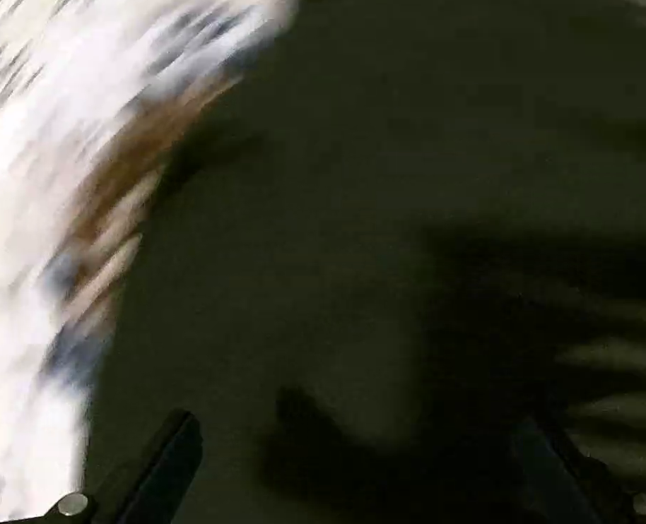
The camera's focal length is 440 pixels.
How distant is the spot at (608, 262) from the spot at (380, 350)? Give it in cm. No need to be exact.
Roughly 9 cm.
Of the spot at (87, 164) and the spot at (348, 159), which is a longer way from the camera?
The spot at (87, 164).
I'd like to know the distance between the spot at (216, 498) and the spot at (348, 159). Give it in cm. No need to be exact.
Roughly 14 cm.
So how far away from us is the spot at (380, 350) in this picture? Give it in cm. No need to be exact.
Roughly 14 cm.
